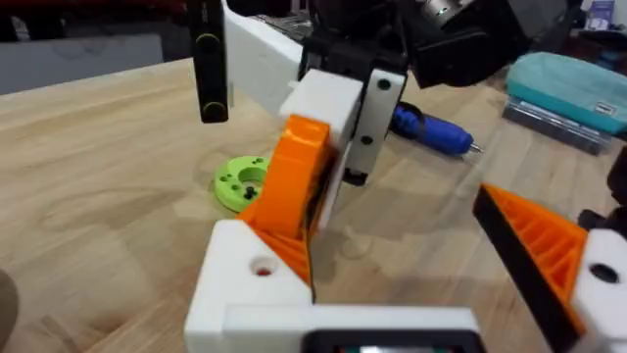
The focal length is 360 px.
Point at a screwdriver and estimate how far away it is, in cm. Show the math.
Pixel: (414, 126)
Opposite edges: (431, 147), (443, 120)
Apparent span = √((443 − 431)² + (147 − 120)²) = 30 px
Physical span ≈ 4.6 cm
Distance = focal length × physical span / apparent span = 360 × 4.6 / 30 = 55.2 cm
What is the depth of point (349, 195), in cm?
45.0
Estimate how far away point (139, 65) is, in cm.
146.7
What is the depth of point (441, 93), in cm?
79.2
